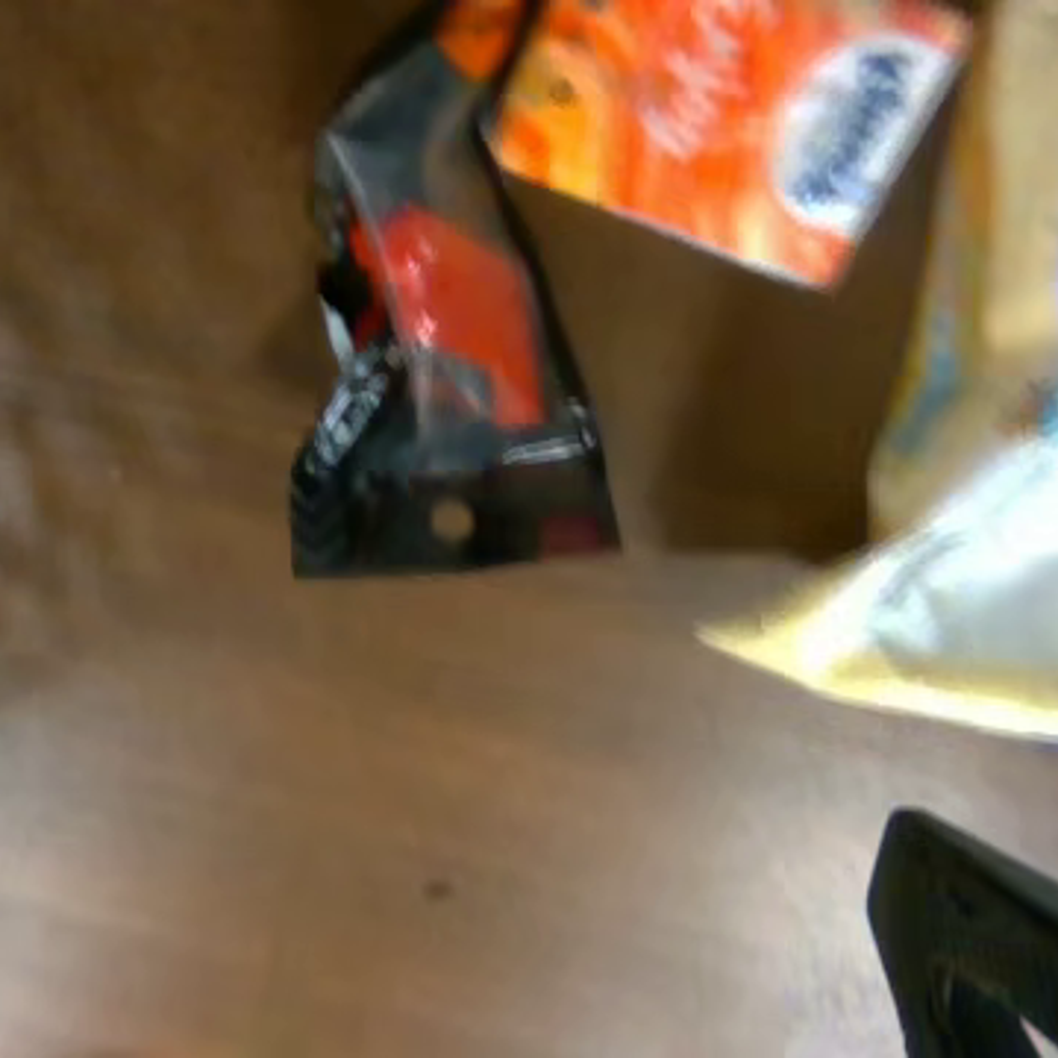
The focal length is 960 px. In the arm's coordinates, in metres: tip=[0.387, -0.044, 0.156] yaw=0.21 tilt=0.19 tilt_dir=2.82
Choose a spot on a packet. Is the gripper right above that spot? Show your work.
Packet: at (451, 459)
Going straight down, the gripper lands at: (502, 471)
Offset right in the picture ≈ -0.012 m
Offset up in the picture ≈ 0.003 m
Picture right, in the arm's axes = (cos(yaw), sin(yaw)) = (cos(0.21), sin(0.21)) = (0.978, 0.208)
Picture up, in the arm's axes = (-sin(yaw), cos(yaw)) = (-0.208, 0.978)
Move = offset right × picture right + offset up × picture up = -0.012 × (0.978, 0.208) + 0.003 × (-0.208, 0.978) = (-0.012, 0.000) m
New position = tip + move = (0.387, -0.044) + (-0.012, 0.000) = (0.375, -0.044) m
Distance to move = √((-0.012)² + 0.000²) = 0.012 m
Lined up (within 0.02 m)? 0.012 < 0.02, so yes
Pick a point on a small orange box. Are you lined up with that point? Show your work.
Small orange box: at (718, 116)
Going straight down, the gripper lands at: (502, 471)
Offset right in the picture ≈ 0.039 m
Offset up in the picture ≈ 0.076 m
Picture right, in the arm's axes = (cos(yaw), sin(yaw)) = (cos(0.21), sin(0.21)) = (0.978, 0.208)
Picture up, in the arm's axes = (-sin(yaw), cos(yaw)) = (-0.208, 0.978)
Move = offset right × picture right + offset up × picture up = 0.039 × (0.978, 0.208) + 0.076 × (-0.208, 0.978) = (0.022, 0.082) m
New position = tip + move = (0.387, -0.044) + (0.022, 0.082) = (0.409, 0.038) m
Distance to move = √(0.022² + 0.082²) = 0.085 m
Lined up (within 0.02 m)? 0.085 ≥ 0.02, so no
